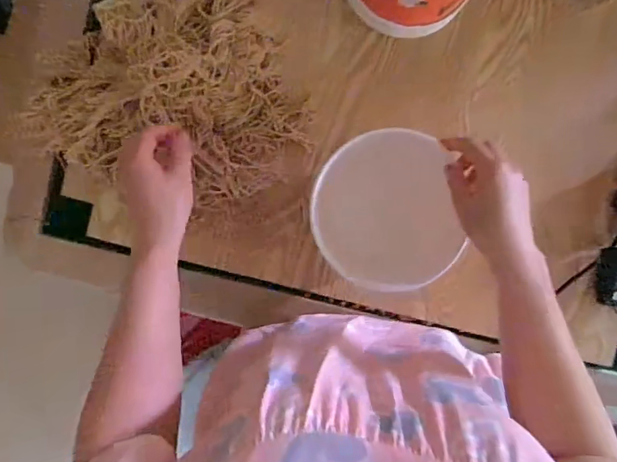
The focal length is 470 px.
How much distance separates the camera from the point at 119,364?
1.412ft

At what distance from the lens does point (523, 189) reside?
1.388 feet

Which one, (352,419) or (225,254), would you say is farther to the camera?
(225,254)

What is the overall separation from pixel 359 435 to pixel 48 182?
0.476 m

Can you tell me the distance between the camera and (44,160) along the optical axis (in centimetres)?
57.7

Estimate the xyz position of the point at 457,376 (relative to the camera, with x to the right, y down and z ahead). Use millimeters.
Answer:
(132, 129, 415)

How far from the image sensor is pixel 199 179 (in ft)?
1.893

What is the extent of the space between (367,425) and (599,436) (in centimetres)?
21.7

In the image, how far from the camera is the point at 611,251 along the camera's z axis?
0.609 m

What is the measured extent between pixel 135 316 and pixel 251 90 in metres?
0.292

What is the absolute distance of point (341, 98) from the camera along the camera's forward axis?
0.589 m

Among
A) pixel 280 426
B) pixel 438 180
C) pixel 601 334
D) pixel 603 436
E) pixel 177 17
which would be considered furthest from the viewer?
pixel 601 334

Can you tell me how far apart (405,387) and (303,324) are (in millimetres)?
153

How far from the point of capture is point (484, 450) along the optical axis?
1.031ft

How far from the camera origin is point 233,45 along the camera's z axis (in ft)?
1.812

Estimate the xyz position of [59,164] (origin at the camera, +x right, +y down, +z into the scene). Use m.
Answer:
(-0.302, -0.081, 0.588)

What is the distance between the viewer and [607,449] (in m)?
0.395

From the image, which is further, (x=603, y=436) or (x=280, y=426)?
(x=603, y=436)

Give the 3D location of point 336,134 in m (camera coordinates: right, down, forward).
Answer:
(0.037, -0.125, 0.604)

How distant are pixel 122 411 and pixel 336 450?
0.205 m

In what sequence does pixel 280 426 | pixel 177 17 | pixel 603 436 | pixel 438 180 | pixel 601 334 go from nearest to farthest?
1. pixel 280 426
2. pixel 603 436
3. pixel 438 180
4. pixel 177 17
5. pixel 601 334

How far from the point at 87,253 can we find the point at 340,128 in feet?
1.157

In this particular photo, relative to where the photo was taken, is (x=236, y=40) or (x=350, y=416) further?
(x=236, y=40)
